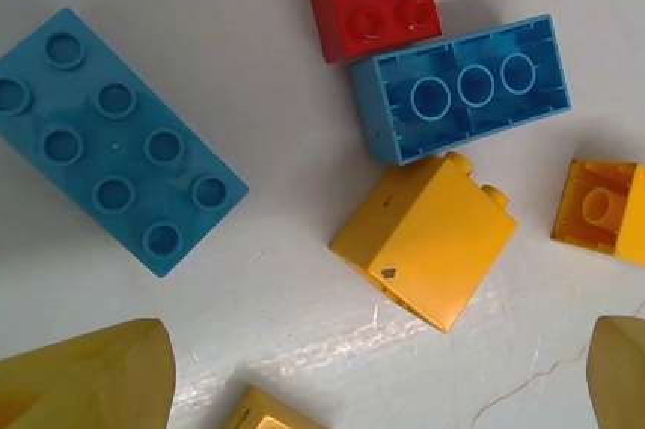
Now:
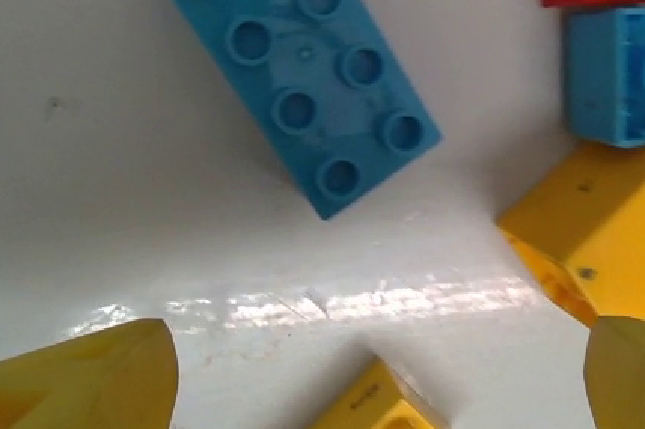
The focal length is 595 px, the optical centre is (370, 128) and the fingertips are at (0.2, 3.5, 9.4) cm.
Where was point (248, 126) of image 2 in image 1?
[79, 212]
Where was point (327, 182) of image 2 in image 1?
[153, 247]
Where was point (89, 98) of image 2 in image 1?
out of view
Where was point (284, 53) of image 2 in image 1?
[93, 150]
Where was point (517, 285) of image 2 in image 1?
[362, 296]
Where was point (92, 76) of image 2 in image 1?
out of view
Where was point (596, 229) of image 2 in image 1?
[389, 236]
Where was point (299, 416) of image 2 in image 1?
out of view
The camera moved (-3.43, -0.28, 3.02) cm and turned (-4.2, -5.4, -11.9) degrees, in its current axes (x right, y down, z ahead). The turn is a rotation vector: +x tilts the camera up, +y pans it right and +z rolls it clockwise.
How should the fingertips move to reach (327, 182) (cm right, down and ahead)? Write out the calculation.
In image 1: (153, 247)
Lens distortion: small
Without the rotation = (153, 247) rotated by (4.2, 5.4, 11.9) degrees = (201, 160)
Shift in x = 201 - 327 = -126 px
Pixels from centre = 201 - 370 = -169 px
Depth = (focal length · move right - pixels from centre · move ahead) / shift = (595 · (-3.43) - (-169) · 3.02) / (-126) = (-2040.85 - (-510.38)) / (-126) = -1530.47 / (-126) = 12.1 cm
Right of the camera = (x - centre x) · depth / focal length = (327 - 370) · 12.1 / 595 = -0.9 cm
Down from the camera = (y - centre y) · depth / focal length = (182 - 128) · 12.1 / 595 = 1.1 cm
From the fingertips = (right, down, depth) - fingertips = (-0.9, 1.1, 12.1) - (0.2, 3.5, 9.4) = (-1.1, -2.4, 2.7) cm
Would the fingertips close on that exact spot? no
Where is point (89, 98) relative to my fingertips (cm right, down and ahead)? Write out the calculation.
In image 1: out of view, so can't triangulate
Estimated depth ≈ 12.5 cm
Right of the camera = (x - centre x) · depth / focal length = (89 - 370) · 12.5 / 595 = -5.9 cm
Down from the camera = (y - centre y) · depth / focal length = (98 - 128) · 12.5 / 595 = -0.6 cm
From the fingertips = (right, down, depth) - fingertips = (-5.9, -0.6, 12.5) - (0.2, 3.5, 9.4) = (-6.1, -4.1, 3.1) cm
Would the fingertips close on that exact spot? no
